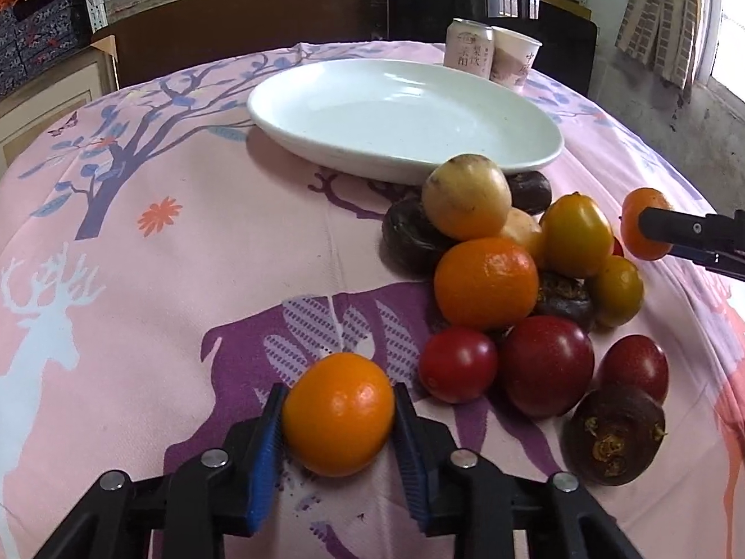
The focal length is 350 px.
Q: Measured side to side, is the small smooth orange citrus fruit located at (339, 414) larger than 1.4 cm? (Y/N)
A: Y
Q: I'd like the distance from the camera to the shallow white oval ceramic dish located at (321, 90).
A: The shallow white oval ceramic dish located at (321, 90) sits about 28.5 cm away.
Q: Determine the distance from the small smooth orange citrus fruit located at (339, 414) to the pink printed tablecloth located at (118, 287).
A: Around 14.4 cm, point to point.
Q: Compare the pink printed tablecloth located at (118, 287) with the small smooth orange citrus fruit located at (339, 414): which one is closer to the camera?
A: The small smooth orange citrus fruit is the nearer one.
